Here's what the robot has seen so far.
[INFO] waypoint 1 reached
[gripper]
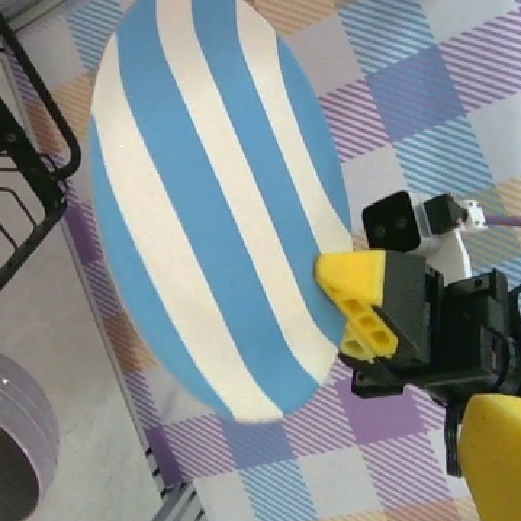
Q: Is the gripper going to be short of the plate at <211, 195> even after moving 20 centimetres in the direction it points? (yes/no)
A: No
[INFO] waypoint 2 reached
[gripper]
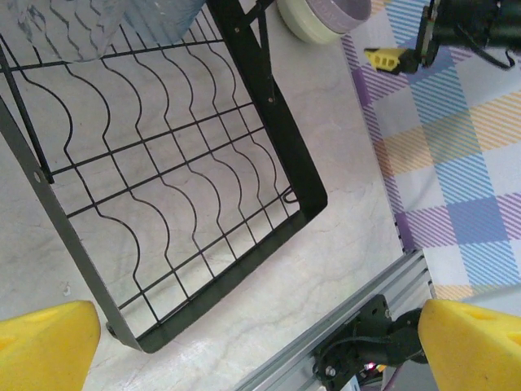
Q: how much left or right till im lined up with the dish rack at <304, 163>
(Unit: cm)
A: Right by 6.3 centimetres
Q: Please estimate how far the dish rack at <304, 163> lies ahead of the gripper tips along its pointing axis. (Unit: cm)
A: Roughly 32.8 centimetres
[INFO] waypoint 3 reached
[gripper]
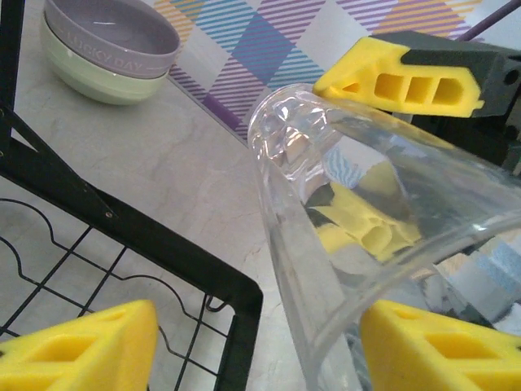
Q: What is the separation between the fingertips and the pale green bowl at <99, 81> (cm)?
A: Roughly 38.0 centimetres
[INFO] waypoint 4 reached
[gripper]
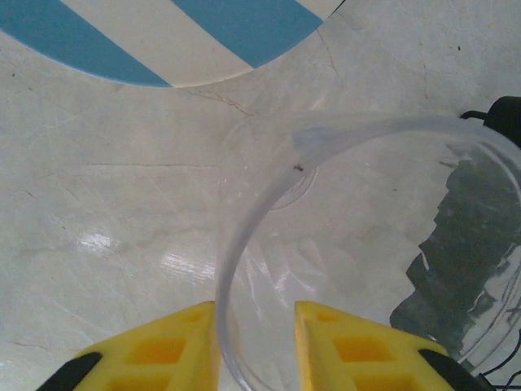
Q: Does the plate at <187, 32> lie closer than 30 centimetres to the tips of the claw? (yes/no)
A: Yes
